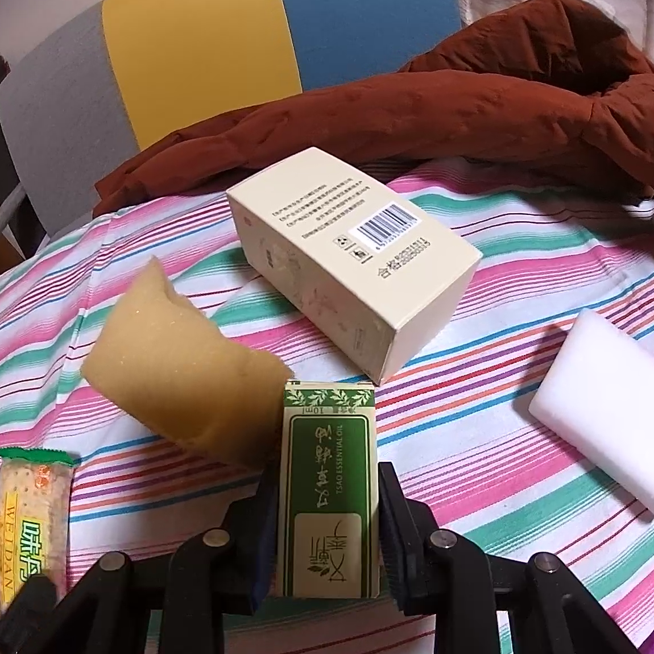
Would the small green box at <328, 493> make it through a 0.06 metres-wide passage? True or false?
true
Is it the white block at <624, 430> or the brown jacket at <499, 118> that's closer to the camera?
the white block
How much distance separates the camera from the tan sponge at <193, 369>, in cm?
10.3 centimetres
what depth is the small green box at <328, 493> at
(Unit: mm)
100 millimetres
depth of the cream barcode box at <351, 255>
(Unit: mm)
114 millimetres
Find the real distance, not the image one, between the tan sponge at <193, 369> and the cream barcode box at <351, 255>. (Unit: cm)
6.4 centimetres
